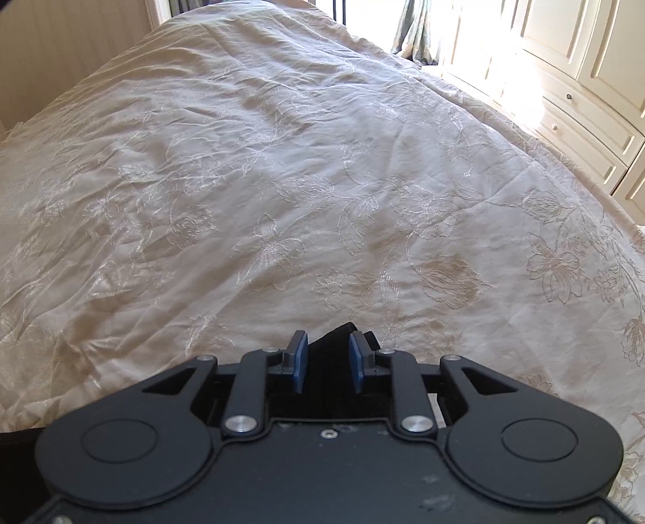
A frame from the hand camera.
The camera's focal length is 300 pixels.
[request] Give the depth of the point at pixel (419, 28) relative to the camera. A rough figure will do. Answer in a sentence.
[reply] In this image, the depth of the point at pixel (419, 28) is roughly 72 inches.
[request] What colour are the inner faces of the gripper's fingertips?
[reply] The inner faces of the gripper's fingertips are blue.
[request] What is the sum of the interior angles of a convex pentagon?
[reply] 540 degrees
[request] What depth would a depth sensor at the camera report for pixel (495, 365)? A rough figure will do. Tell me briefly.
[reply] Pixel (495, 365) appears at a camera distance of 8 inches.
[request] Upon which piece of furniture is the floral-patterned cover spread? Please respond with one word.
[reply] Bed
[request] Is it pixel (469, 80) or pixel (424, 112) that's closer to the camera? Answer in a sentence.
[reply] Of pixel (469, 80) and pixel (424, 112), the camera is closer to pixel (424, 112).
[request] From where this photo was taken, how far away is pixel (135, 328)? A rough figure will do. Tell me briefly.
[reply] The picture puts pixel (135, 328) at a depth of 9 inches.
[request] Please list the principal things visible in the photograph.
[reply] The photograph shows a bed with a floral cover, cream cabinets with drawers, a curtain, and a black gripper.
